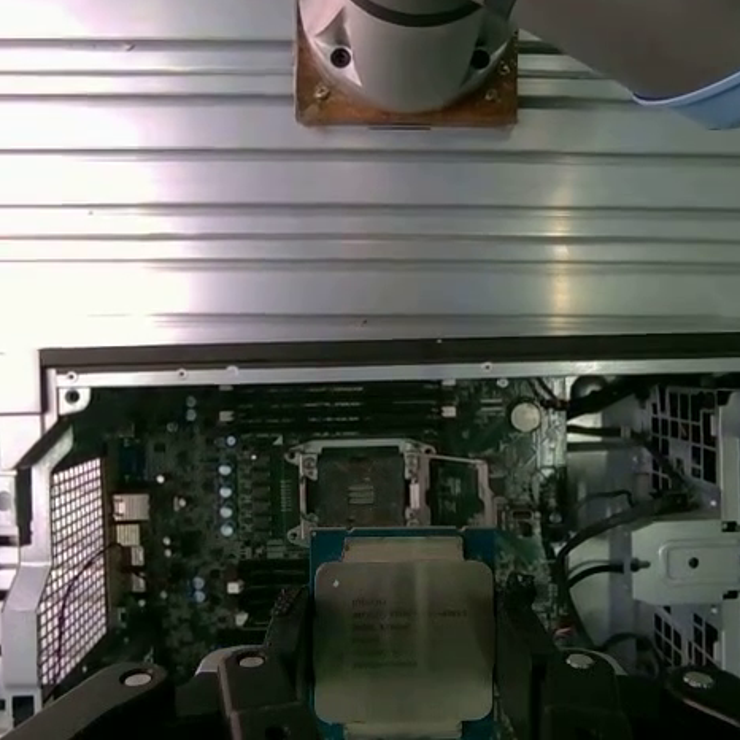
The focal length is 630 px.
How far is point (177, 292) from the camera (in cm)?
45.3
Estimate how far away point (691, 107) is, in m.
0.289
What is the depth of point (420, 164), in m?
0.456
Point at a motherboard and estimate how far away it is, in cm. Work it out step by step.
Pixel: (231, 474)
Endpoints: (117, 536), (567, 512)
Span in the image = √((567 - 117)² + (536 - 512)²) = 451 px
Physical span ≈ 30.2 cm
Depth = focal length × physical span / span in the image = 630 × 30.2 / 451 = 42.2 cm
